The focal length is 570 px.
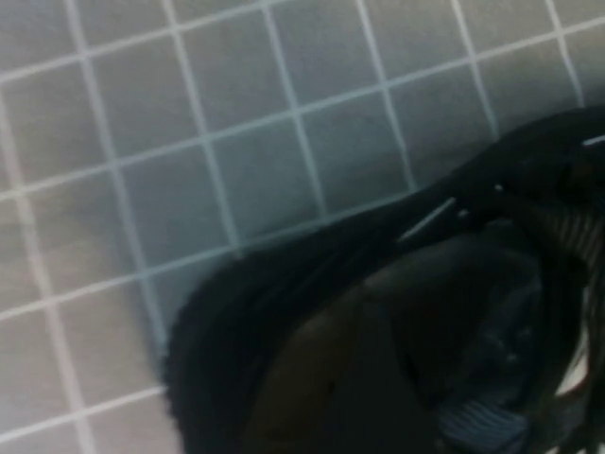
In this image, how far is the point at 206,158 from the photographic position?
0.779 feet

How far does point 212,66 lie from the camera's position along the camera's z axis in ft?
0.786

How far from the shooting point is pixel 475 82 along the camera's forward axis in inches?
9.56

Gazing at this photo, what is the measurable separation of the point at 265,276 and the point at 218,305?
2.2cm

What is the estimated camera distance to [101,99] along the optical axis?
0.237 metres

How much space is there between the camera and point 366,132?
9.46 inches

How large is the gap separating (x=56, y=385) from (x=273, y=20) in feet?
0.574

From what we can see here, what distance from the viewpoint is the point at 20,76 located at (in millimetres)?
237

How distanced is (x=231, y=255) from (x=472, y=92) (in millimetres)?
123

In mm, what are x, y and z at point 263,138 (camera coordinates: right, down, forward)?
(-13, -40, 239)

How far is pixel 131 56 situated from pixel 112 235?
0.247 ft

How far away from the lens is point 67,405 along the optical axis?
0.231 metres

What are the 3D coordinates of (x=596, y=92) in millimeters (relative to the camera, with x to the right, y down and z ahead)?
(128, -60, 244)

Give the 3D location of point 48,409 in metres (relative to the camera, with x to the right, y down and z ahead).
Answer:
(-0.099, 0.070, 0.230)

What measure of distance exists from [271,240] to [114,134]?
0.257 ft

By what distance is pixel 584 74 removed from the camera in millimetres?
244

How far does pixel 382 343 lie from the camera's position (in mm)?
97

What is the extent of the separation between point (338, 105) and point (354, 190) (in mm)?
37
